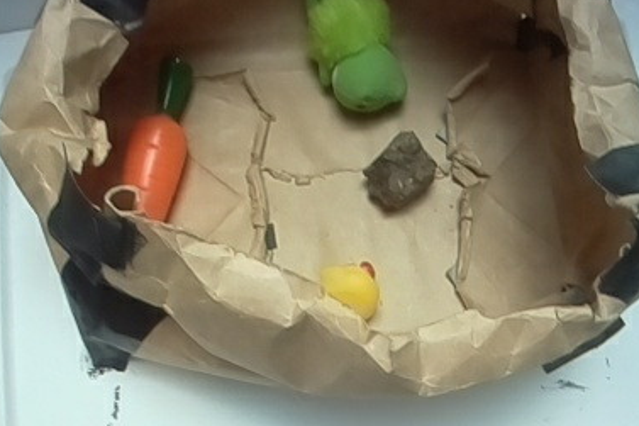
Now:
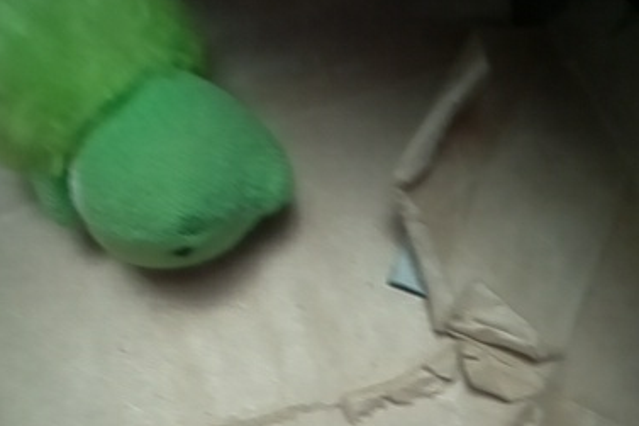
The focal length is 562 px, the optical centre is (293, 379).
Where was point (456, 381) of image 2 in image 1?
[449, 175]
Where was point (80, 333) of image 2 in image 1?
[320, 122]
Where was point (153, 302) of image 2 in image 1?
[349, 119]
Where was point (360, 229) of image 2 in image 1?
[431, 113]
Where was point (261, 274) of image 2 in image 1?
[391, 119]
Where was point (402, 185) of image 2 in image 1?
[449, 100]
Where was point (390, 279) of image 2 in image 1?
[437, 134]
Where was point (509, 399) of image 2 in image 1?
[464, 186]
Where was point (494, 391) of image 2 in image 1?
[460, 181]
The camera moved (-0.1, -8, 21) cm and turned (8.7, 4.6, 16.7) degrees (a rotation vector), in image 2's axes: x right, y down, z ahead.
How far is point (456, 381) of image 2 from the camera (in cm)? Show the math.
Match in image 1: (449, 175)
Lens distortion: small
With the camera's turn undone = (449, 175) rotated by (-8.7, -4.6, -16.7) degrees = (347, 241)
Parallax in y = 241 - 381 = -140 px
Pixels from centre = 241 - 379 = -138 px
Depth = (focal length * move down - pixels from centre * move ahead) / parallax = (562 * (-8) - (-138) * 21) / (-140) = (-4496 - (-2898)) / (-140) = -1598 / (-140) = 11.4 cm
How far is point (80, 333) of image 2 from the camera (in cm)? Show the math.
Match in image 1: (320, 122)
Lens distortion: small
With the camera's turn undone = (320, 122) rotated by (-8.7, -4.6, -16.7) degrees = (216, 227)
Parallax in x = 216 - 80 = 136 px
Pixels from centre = 216 - 293 = -77 px
Depth = (focal length * move right - pixels from centre * move ahead) / parallax = (562 * (-0.1) - (-77) * 21) / 136 = (-56.2 - (-1617)) / 136 = 1560.8 / 136 = 11.5 cm
